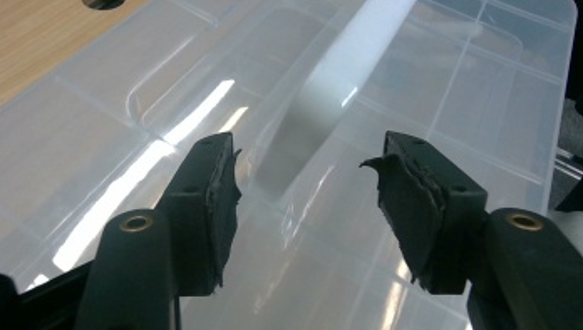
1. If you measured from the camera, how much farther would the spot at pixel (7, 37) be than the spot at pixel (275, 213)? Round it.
8 centimetres
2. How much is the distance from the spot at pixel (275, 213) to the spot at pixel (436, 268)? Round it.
21 centimetres
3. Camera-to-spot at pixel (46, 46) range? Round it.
37 centimetres
